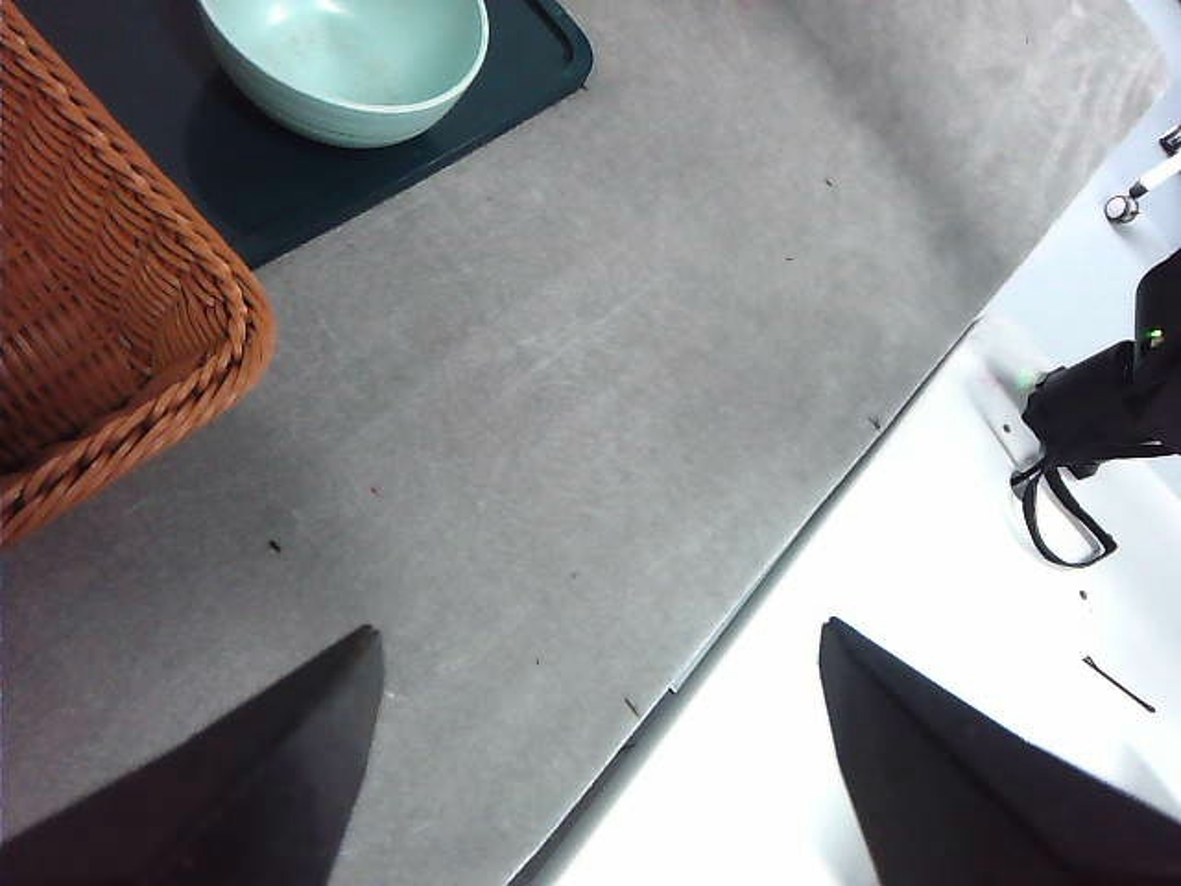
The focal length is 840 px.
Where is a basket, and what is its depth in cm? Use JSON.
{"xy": [93, 314], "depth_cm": 31.0}
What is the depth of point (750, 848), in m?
0.356
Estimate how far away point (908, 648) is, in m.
0.427
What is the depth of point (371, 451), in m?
0.347
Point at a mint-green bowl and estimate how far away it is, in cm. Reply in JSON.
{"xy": [342, 63], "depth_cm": 40.4}
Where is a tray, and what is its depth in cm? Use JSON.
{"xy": [279, 176], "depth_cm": 37.0}
